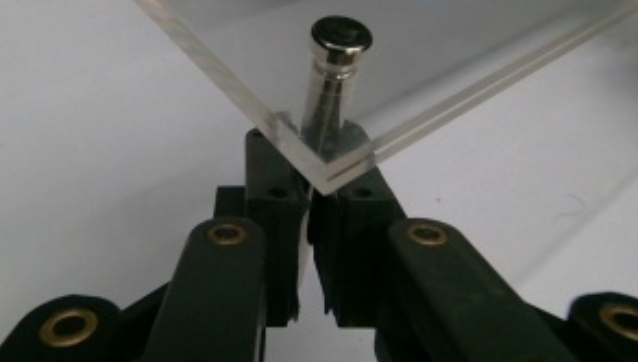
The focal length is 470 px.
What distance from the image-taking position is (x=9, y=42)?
14.1 centimetres

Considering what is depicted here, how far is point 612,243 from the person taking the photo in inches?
7.25

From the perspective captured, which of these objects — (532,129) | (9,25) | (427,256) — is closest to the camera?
(427,256)

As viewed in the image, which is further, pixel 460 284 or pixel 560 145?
pixel 560 145

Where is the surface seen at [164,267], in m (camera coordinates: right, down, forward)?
(-0.042, 0.023, 0.126)

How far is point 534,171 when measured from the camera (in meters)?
0.19

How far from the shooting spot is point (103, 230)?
0.12 m

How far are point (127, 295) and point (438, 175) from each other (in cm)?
11.1

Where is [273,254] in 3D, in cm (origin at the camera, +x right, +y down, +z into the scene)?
(-0.8, 1.3, 8.1)

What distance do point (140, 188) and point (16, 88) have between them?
0.166 ft

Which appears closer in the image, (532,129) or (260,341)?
(260,341)

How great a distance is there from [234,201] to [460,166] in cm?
11.0

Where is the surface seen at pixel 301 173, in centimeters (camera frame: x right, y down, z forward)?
(-0.4, -0.1, 8.9)

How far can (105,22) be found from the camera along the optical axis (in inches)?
6.15

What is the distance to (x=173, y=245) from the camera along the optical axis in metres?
0.13

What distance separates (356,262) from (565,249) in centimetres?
12.3

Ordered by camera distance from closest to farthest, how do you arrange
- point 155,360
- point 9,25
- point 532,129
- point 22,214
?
point 155,360 → point 22,214 → point 9,25 → point 532,129

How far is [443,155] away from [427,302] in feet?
0.40

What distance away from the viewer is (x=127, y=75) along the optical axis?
5.88 inches

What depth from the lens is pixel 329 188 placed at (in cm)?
8.7

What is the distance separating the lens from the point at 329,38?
84 mm

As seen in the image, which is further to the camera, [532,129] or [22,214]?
[532,129]

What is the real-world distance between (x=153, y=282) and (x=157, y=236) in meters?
0.01
